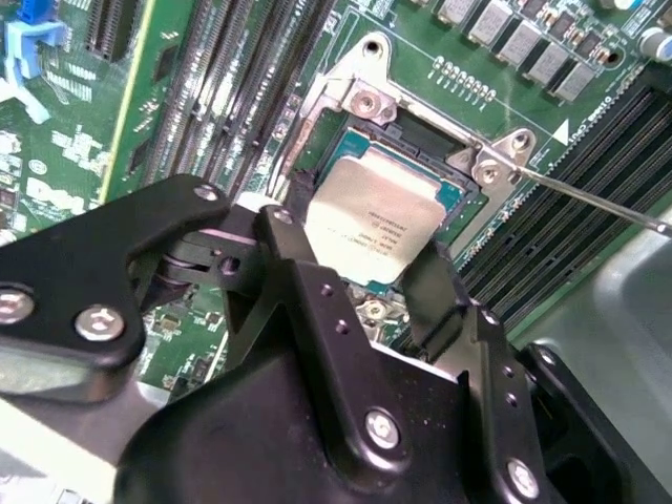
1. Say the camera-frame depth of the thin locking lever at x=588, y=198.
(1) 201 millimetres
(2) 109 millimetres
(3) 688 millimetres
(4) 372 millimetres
2
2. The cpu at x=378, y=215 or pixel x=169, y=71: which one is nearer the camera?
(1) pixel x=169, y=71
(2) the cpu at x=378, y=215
1
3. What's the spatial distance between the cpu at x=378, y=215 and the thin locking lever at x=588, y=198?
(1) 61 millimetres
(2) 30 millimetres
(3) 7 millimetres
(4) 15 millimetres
1
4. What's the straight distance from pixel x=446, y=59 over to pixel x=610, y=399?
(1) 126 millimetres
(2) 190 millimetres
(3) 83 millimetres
1
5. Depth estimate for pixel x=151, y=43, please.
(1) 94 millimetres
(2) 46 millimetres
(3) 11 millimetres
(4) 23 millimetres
1
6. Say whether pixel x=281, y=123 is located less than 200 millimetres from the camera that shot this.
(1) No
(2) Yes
2
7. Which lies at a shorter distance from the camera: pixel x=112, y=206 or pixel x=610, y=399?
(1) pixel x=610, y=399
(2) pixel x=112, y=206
2
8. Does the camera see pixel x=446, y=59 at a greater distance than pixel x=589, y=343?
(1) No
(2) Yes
1
